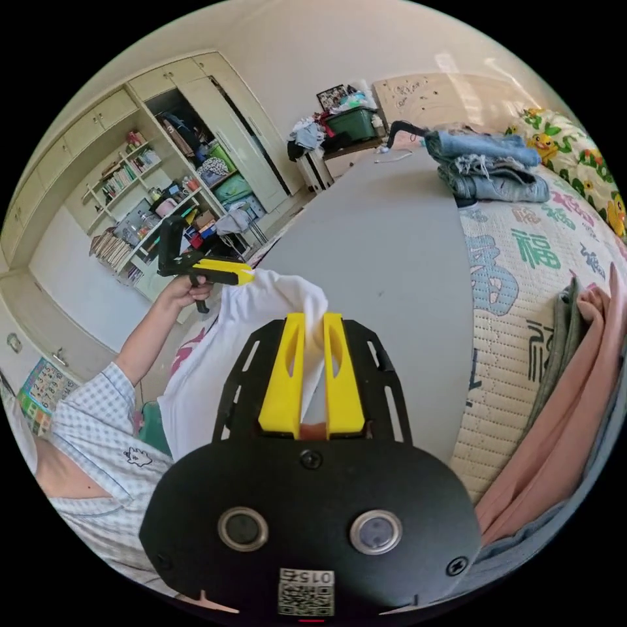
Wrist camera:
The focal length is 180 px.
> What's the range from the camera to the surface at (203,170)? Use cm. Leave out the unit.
146.8
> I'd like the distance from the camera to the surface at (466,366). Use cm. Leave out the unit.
15.7
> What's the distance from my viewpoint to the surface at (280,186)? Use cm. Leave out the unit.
219.9
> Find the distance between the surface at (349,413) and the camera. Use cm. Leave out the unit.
6.2
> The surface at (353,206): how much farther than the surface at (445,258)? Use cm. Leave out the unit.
23.0
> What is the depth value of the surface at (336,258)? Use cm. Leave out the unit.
34.4
